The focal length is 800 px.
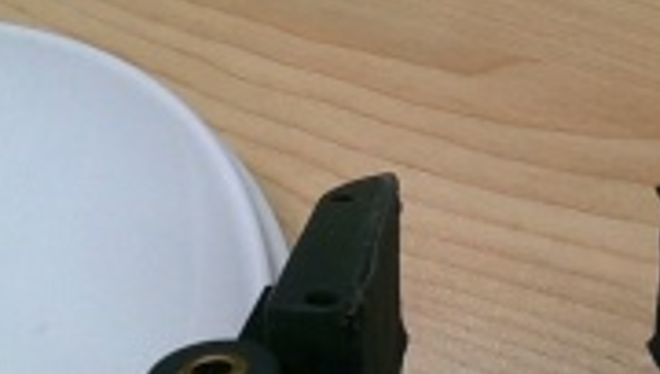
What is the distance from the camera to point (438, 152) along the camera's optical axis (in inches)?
6.88

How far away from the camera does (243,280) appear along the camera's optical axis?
12.6cm

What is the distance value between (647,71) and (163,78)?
0.12 metres

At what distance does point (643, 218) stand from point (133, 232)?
0.10m

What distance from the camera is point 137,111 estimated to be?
0.17 metres

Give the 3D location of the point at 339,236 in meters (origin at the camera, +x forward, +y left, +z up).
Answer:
(0.087, -0.001, -0.005)

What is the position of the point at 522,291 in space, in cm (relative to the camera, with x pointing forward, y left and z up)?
(14.5, -3.6, -2.0)

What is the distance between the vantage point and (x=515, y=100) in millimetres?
184

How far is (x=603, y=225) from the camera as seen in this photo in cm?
15.3

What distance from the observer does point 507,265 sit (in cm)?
15.0

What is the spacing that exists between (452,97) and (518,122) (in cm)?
1.8

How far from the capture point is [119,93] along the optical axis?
0.553 feet

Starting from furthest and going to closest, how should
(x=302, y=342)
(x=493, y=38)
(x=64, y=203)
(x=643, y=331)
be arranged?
(x=493, y=38) > (x=64, y=203) > (x=643, y=331) > (x=302, y=342)

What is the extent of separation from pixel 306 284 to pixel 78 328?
0.08 meters

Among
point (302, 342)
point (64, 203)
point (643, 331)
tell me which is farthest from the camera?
point (64, 203)

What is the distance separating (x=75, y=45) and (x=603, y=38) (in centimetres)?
12.3

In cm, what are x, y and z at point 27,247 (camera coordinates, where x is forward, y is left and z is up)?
(16.5, 5.7, -1.2)

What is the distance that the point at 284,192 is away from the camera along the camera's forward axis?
0.567 feet

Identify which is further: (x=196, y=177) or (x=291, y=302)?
(x=196, y=177)

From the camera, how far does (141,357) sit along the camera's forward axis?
141 mm

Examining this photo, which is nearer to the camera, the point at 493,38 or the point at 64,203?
the point at 64,203

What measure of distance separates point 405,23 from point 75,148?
88mm

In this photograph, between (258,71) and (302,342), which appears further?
(258,71)
